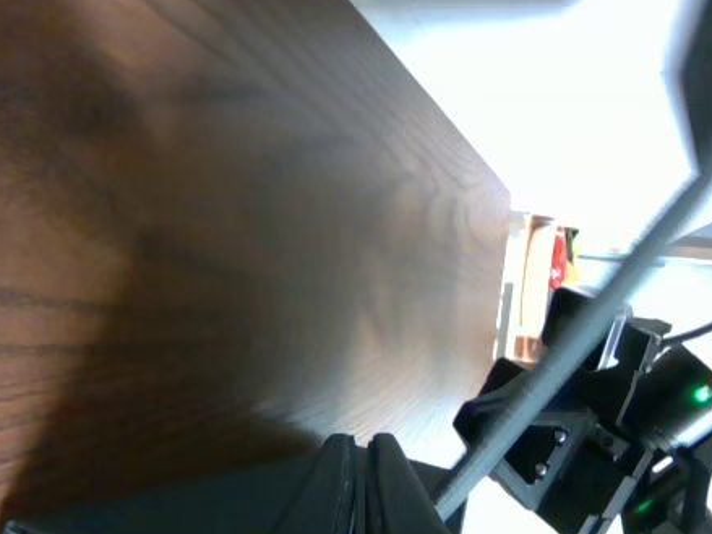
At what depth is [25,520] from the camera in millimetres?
131

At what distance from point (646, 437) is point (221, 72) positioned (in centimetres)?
32.2

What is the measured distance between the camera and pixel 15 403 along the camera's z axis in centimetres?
12.6

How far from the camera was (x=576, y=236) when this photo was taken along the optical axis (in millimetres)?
1520

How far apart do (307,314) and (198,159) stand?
109 millimetres

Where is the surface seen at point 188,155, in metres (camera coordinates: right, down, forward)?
(-0.054, -0.036, 0.172)

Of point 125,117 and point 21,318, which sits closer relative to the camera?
point 21,318

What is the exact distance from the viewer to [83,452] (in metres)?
0.146

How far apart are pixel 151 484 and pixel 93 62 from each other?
13.1 centimetres

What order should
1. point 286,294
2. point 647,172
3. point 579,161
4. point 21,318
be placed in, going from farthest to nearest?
1. point 647,172
2. point 579,161
3. point 286,294
4. point 21,318

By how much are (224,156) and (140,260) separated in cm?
5.2

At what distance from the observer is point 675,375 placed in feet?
1.088

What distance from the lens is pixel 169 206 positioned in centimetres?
16.7

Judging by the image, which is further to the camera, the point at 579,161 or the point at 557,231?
the point at 557,231

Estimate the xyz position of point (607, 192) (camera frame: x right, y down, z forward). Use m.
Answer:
(0.447, -0.133, 0.935)

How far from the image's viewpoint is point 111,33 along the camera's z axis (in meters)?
0.139

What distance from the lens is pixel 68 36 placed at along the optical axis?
0.420 feet

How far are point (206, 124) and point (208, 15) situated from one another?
3.5cm

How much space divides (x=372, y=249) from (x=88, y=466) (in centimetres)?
21.9

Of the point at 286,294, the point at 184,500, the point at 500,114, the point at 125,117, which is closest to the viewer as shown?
the point at 125,117

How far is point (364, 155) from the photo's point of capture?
1.002 ft

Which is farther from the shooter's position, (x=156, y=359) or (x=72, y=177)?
(x=156, y=359)

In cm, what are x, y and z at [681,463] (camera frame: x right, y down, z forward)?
(20.9, 12.6, 33.3)
